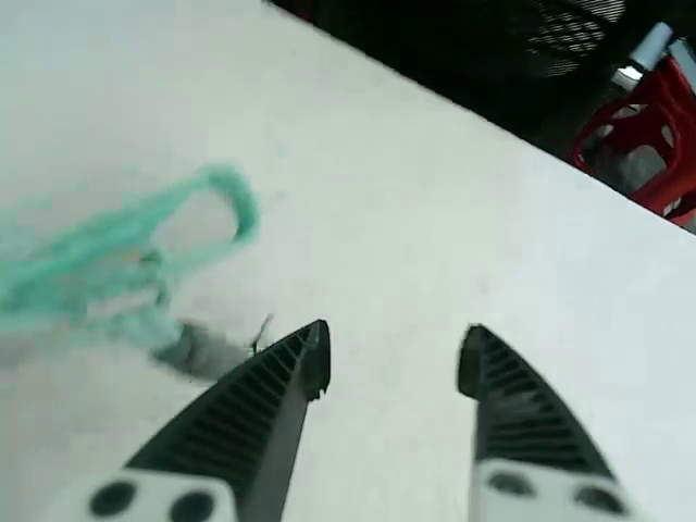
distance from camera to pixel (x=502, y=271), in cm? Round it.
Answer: 39
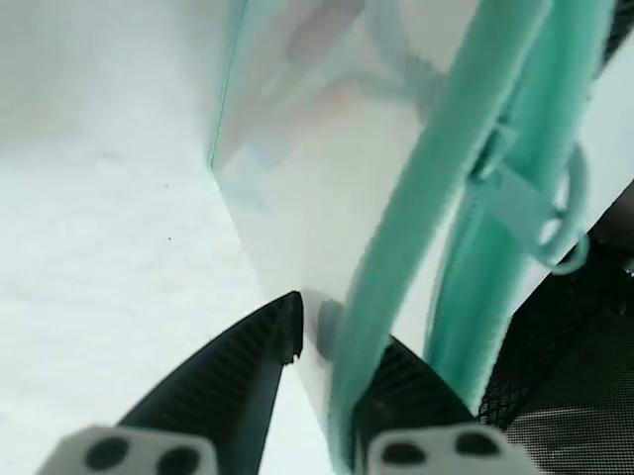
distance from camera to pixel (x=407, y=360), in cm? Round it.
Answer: 10
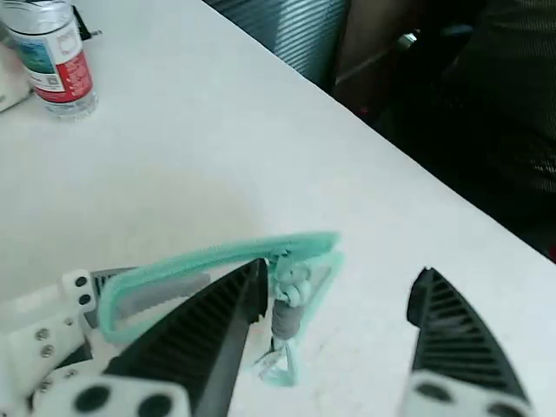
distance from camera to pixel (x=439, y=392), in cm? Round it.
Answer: 8
